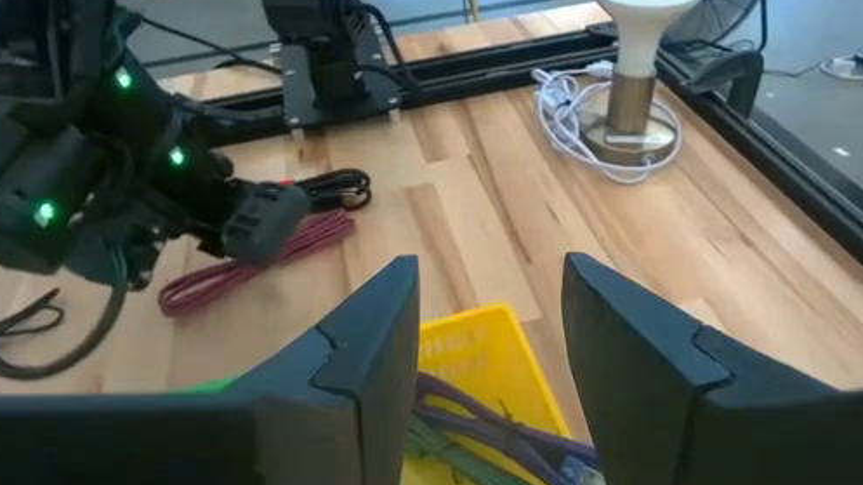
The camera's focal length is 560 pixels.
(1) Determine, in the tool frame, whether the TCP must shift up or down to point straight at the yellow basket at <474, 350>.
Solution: Down.
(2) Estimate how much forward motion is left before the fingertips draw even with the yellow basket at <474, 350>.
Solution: 0.207m forward.
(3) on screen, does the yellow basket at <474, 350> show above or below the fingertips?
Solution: Below.
